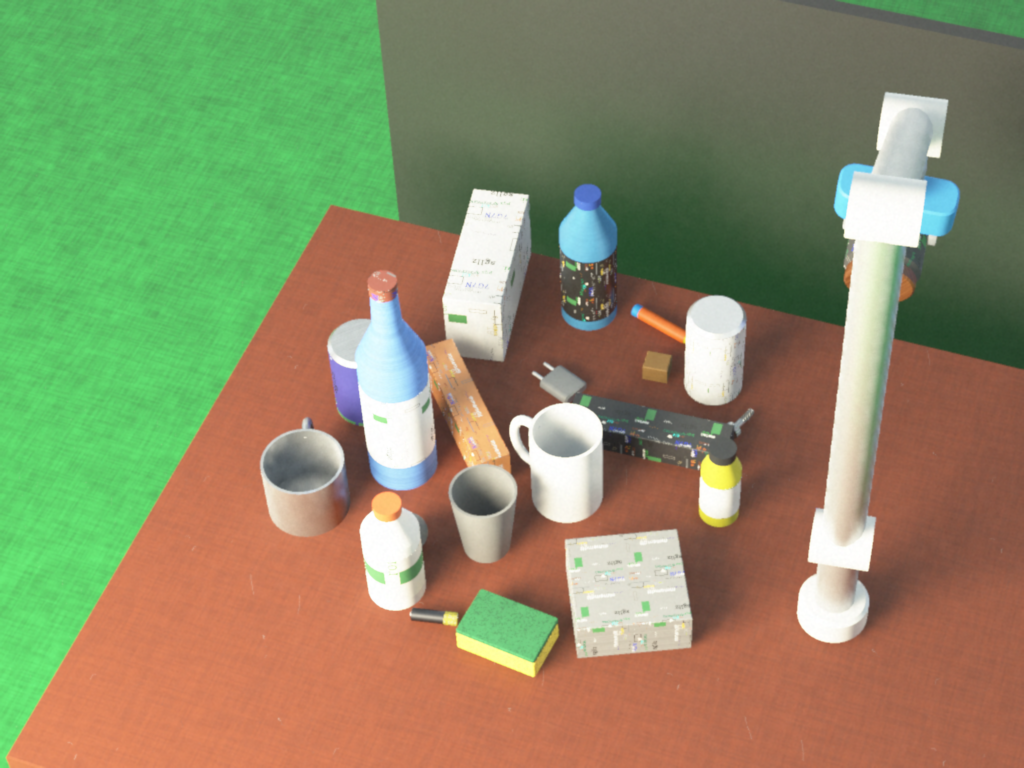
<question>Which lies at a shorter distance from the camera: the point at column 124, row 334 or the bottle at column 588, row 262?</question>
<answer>bottle at column 588, row 262</answer>
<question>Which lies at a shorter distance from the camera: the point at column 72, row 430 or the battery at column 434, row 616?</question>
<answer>battery at column 434, row 616</answer>
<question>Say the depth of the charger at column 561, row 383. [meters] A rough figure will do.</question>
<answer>2.5</answer>
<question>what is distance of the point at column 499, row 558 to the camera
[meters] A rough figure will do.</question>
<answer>2.4</answer>
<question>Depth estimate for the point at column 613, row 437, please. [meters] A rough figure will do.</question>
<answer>2.4</answer>
